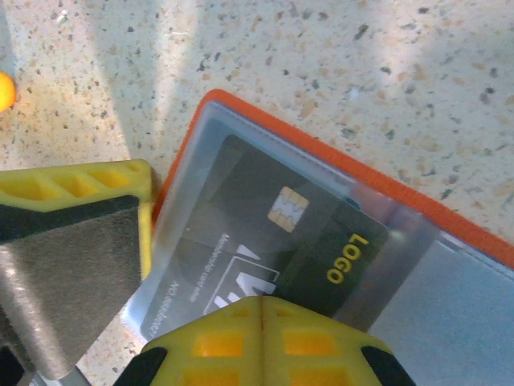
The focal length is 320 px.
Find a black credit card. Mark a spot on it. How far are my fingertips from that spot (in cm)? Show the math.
Where the fingertips would meet: pixel (262, 313), depth: about 9.3 cm
Black credit card: pixel (265, 231), depth: about 9.9 cm
Forward = object depth - fingertip depth = 9.9 - 9.3 = 0.6 cm
Right of the fingertips: about 0.1 cm
Down from the fingertips: about -2.4 cm
Distance = sqrt(forward^2 + right^2 + down^2) = sqrt(0.6^2 + 0.1^2 + (-2.4)^2) = 2.5 cm
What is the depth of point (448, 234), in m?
0.08
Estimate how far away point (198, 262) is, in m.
0.11
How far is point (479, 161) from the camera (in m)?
0.08
